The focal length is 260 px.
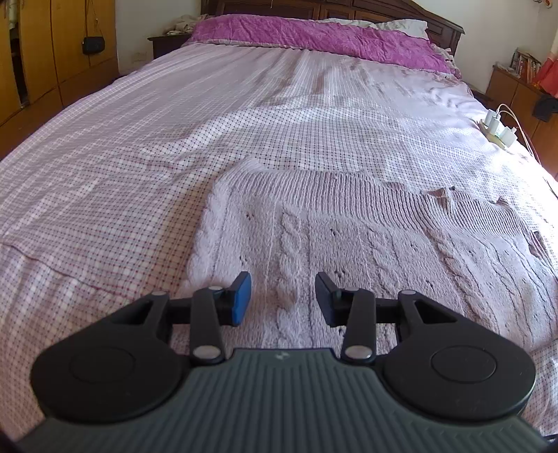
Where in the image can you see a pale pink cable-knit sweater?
[348, 237]

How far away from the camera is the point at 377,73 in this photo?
3.140ft

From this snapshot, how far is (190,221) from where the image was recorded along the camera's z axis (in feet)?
0.79

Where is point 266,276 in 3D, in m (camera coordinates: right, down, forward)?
(-0.013, 0.047, 0.194)

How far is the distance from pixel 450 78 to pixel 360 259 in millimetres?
1769

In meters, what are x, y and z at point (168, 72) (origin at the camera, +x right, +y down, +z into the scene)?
(-0.372, -0.462, 0.695)

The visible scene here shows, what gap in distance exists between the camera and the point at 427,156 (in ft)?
1.31

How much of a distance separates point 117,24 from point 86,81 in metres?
0.67

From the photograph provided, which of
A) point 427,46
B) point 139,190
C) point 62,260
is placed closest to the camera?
point 62,260

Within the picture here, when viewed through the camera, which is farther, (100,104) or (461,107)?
(461,107)

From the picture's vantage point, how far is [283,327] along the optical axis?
163 millimetres

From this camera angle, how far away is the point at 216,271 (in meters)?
0.18

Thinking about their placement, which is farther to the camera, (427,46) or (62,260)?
(427,46)

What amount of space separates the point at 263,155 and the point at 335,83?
1.637ft

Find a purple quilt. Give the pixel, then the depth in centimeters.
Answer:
(314, 39), 117.7 centimeters

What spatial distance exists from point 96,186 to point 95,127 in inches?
8.34

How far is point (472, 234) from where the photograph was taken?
0.860 ft

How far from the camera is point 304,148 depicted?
1.203 feet

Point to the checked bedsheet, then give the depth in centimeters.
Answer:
(138, 157), 30.3 centimeters

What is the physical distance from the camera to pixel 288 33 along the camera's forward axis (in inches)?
45.97
